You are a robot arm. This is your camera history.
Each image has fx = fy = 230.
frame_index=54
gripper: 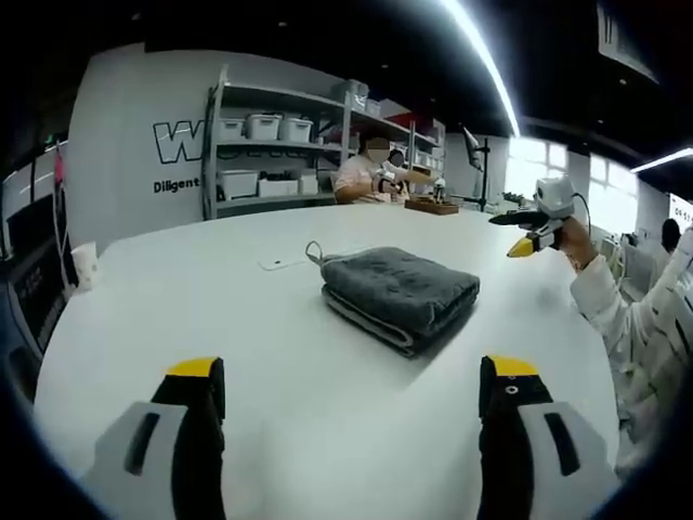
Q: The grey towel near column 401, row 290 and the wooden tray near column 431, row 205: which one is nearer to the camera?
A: the grey towel
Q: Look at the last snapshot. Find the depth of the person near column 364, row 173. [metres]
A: 1.564 m
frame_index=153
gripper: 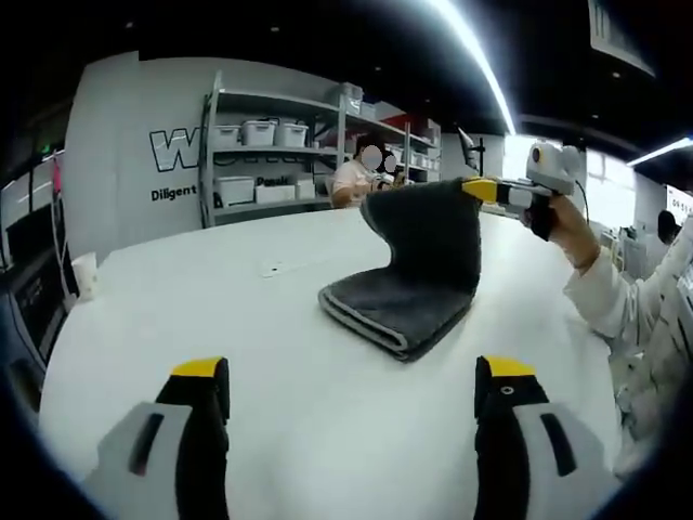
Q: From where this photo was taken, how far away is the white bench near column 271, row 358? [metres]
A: 0.211 m
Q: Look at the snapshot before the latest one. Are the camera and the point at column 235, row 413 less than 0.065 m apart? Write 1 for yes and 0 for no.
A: 0
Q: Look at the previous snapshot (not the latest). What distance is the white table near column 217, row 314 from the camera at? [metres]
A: 0.251 m
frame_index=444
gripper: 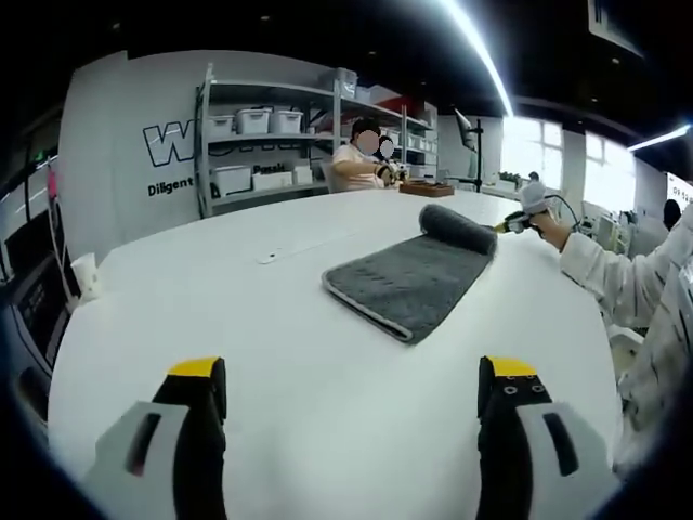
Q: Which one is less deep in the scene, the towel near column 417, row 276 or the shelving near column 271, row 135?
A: the towel
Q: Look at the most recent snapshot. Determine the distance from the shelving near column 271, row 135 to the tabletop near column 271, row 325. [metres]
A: 2.138 m
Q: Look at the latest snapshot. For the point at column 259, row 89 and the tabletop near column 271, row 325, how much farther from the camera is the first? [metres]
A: 1.468 m
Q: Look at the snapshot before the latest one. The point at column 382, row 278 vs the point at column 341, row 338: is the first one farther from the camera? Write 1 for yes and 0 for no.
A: 1
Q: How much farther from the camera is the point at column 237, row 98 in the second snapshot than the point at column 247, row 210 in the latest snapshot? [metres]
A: 0.685 m
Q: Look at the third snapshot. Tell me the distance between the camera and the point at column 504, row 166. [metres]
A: 4.679 m
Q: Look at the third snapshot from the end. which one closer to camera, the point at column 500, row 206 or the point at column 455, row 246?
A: the point at column 455, row 246
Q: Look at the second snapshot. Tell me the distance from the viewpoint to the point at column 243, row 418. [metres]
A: 0.136 m
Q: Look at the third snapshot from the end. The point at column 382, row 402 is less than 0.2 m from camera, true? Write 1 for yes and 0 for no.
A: 1
